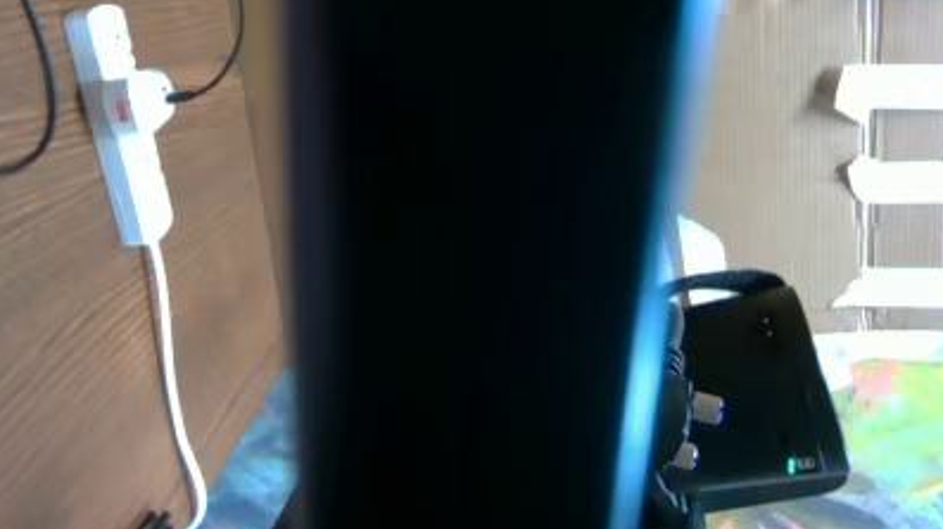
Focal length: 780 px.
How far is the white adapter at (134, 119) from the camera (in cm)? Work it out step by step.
Real span ≈ 20.4 cm
Edge pixels: (103, 6), (165, 232)
Apparent span = √((165 - 103)² + (232 - 6)²) = 234 px
Distance from the camera = focal length × real span / apparent span = 780 × 20.4 / 234 = 68.0 cm
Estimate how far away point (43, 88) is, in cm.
58.2
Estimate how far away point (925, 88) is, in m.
0.850
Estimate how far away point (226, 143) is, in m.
0.912
